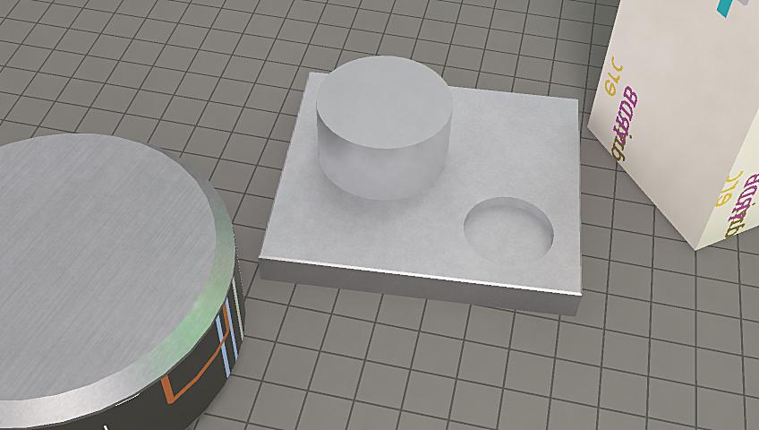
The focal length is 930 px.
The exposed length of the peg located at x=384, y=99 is 20 mm.
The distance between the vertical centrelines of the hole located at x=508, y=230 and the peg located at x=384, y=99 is 45 mm.
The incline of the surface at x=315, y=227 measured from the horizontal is 0 degrees.
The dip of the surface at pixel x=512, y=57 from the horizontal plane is 0 degrees.
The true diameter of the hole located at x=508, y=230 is 24 mm.
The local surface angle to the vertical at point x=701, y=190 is 0 degrees.
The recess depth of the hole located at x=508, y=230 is 4 mm.
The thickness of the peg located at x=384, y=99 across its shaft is 38 mm.
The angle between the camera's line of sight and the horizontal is 49 degrees.
